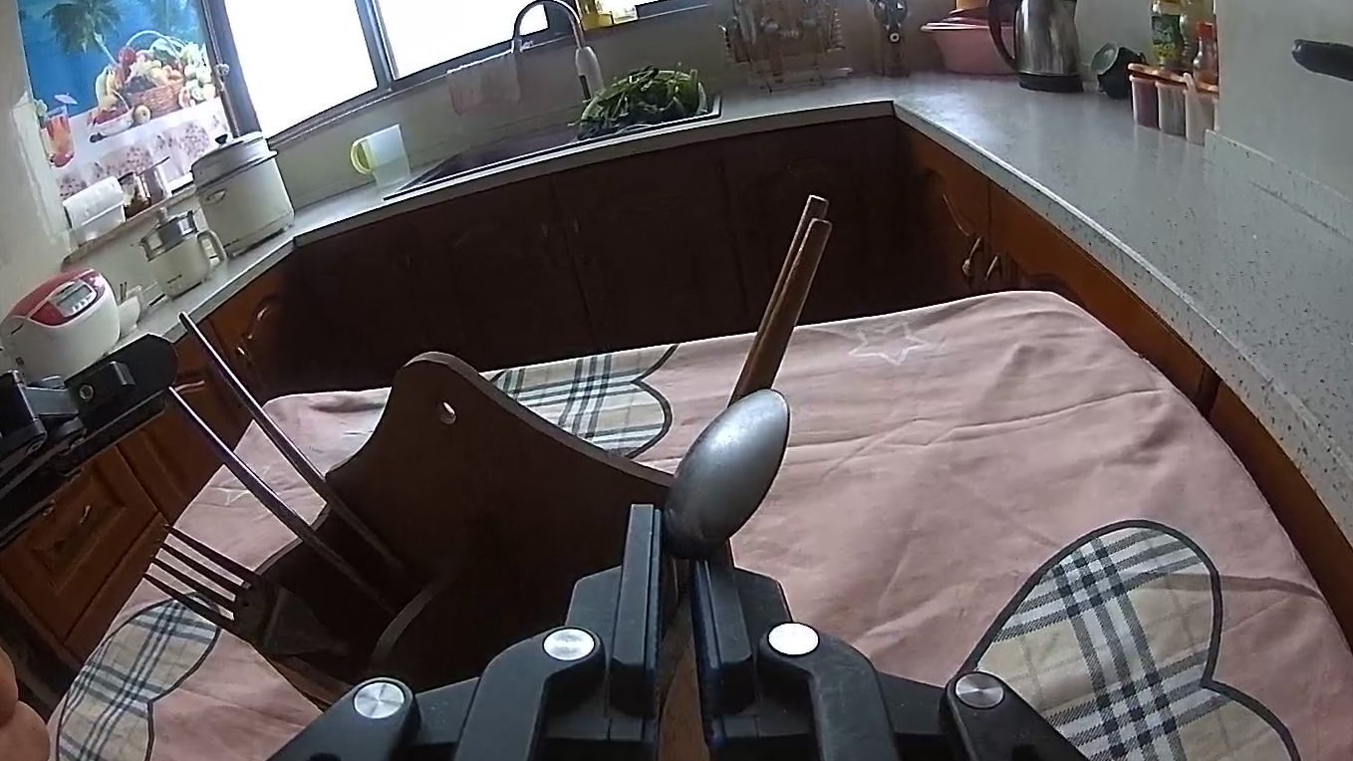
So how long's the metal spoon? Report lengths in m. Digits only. 0.035
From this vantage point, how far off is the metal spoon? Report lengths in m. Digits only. 0.105
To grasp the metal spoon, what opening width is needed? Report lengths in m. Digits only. 0.017
